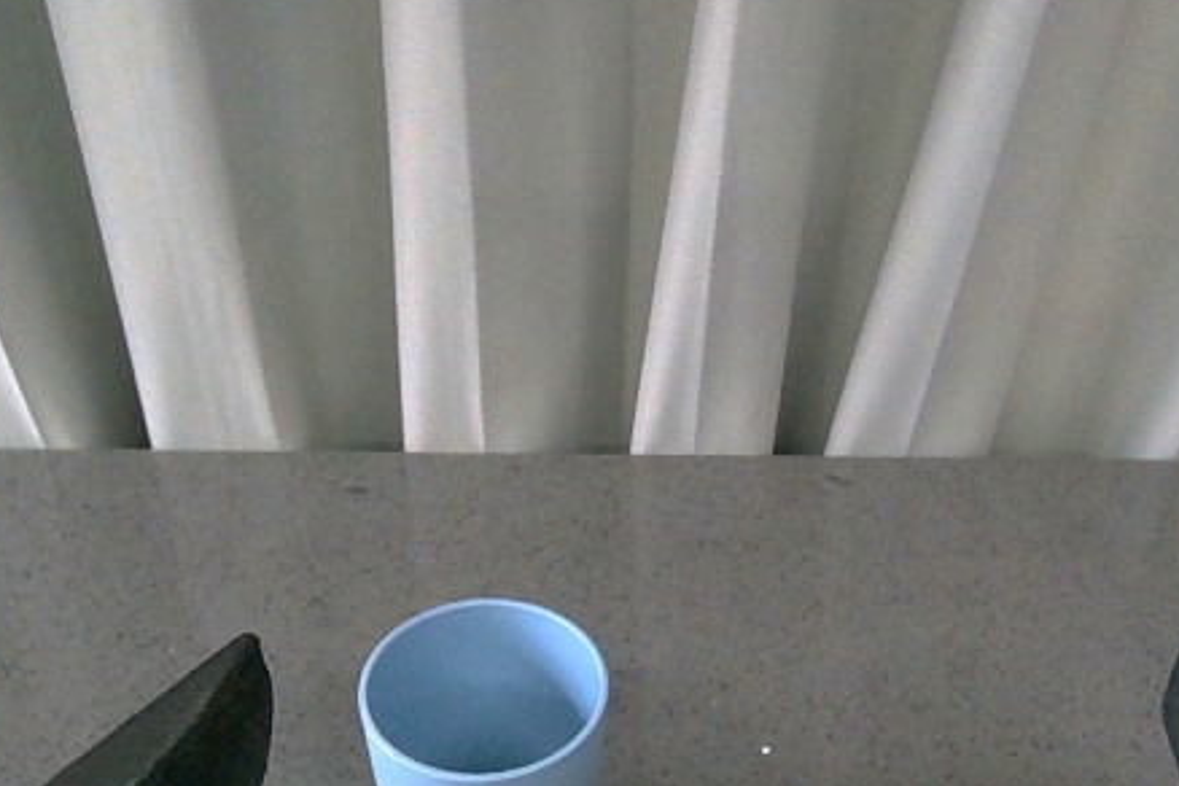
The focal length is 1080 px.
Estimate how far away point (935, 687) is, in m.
0.479
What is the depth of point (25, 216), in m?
0.563
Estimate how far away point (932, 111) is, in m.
0.518
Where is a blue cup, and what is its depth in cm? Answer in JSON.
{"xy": [485, 690], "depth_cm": 38.3}
